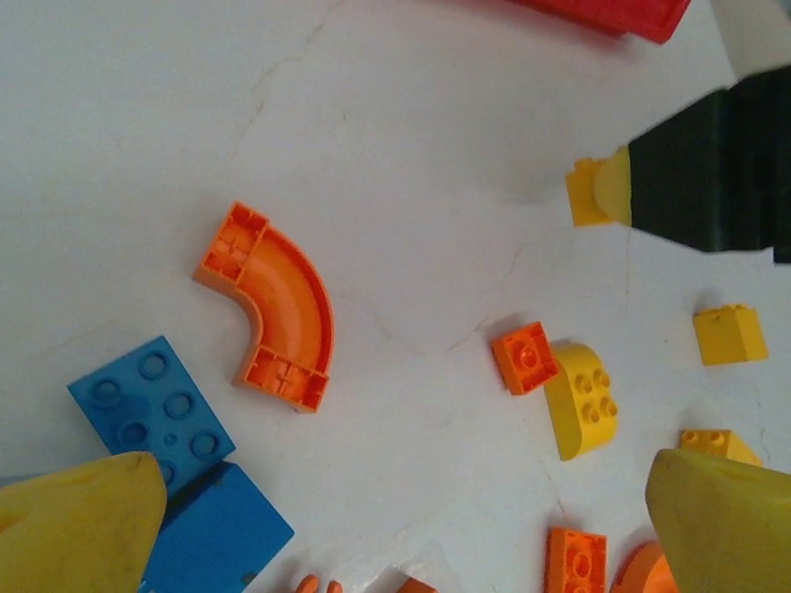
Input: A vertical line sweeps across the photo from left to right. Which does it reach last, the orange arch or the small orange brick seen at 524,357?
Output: the small orange brick
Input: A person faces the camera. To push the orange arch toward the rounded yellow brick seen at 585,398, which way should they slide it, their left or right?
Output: left
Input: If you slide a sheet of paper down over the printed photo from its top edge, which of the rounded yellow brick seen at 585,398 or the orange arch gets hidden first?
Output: the orange arch
